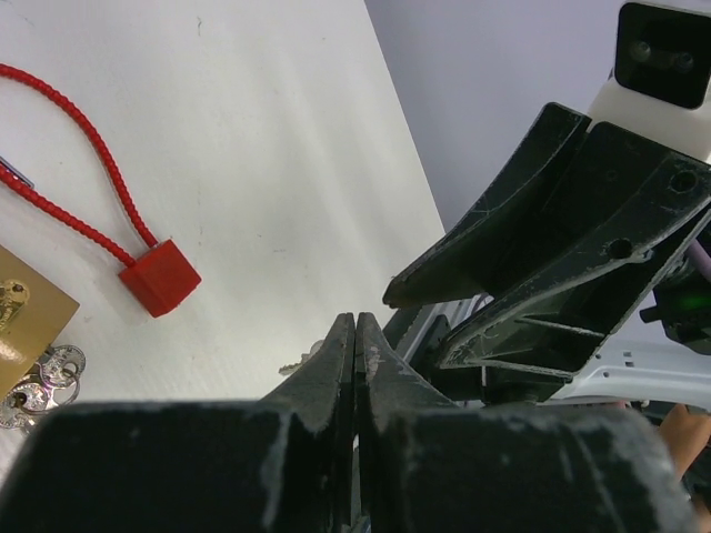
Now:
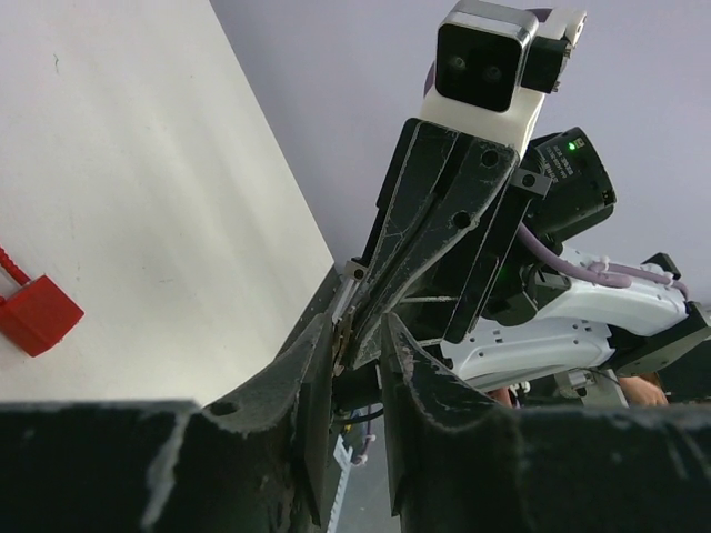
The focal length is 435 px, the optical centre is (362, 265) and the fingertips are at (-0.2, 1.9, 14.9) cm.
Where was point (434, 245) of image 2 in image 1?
[574, 271]
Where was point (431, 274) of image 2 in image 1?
[562, 300]
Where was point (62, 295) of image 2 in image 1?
[184, 261]
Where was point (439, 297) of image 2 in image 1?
[575, 327]
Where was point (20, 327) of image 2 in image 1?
[145, 288]
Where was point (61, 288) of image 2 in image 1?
[184, 253]
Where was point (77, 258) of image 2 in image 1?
[200, 223]
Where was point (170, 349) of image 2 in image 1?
[277, 321]
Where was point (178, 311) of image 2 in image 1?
[288, 284]
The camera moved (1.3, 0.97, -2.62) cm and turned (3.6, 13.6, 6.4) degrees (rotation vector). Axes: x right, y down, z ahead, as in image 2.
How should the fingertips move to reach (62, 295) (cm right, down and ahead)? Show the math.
In image 1: (184, 261)
Lens distortion: small
Corrected for the turn = (184, 261) rotated by (-3.6, -13.6, -6.4) degrees = (49, 319)
Shift in y = 319 - 295 = 24 px
Pixels from centre = 319 - 265 = 54 px
Depth = (focal length * move down - pixels from centre * move ahead) / shift = (435 * 0.97 - 54 * (-2.62)) / 24 = (421.95 - (-141.48)) / 24 = 563.43 / 24 = 23.5 cm
Right of the camera: about -16.4 cm
Down from the camera: about 1.7 cm
From the fingertips = (right, down, depth) - fingertips = (-16.4, 1.7, 23.5) - (-0.2, 1.9, 14.9) = (-16.2, -0.2, 8.6) cm
Would closing now pinch that exact spot? no
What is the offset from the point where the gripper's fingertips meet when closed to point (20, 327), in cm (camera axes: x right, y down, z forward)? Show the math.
In image 1: (145, 288)
Lens distortion: small
Corrected for the turn = (145, 288) rotated by (-3.6, -13.6, -6.4) degrees = (0, 357)
Shift in y = 357 - 327 = 30 px
Pixels from centre = 357 - 265 = 92 px
Depth = (focal length * move down - pixels from centre * move ahead) / shift = (435 * 0.97 - 92 * (-2.62)) / 30 = (421.95 - (-241.04)) / 30 = 662.99 / 30 = 22.1 cm
Right of the camera: about -17.6 cm
Down from the camera: about 3.2 cm
From the fingertips = (right, down, depth) - fingertips = (-17.6, 3.2, 22.1) - (-0.2, 1.9, 14.9) = (-17.4, 1.3, 7.2) cm
Would closing now pinch that exact spot? no
